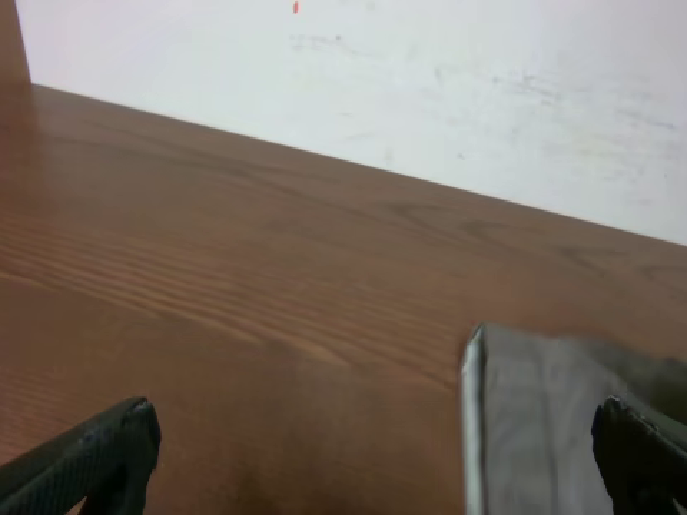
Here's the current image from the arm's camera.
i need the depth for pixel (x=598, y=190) 55.2 cm.
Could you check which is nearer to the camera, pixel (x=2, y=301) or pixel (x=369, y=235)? Pixel (x=2, y=301).
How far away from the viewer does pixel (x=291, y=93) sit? 57.4 cm.
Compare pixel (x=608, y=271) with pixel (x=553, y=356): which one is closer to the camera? Pixel (x=553, y=356).
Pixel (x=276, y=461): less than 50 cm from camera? Yes.
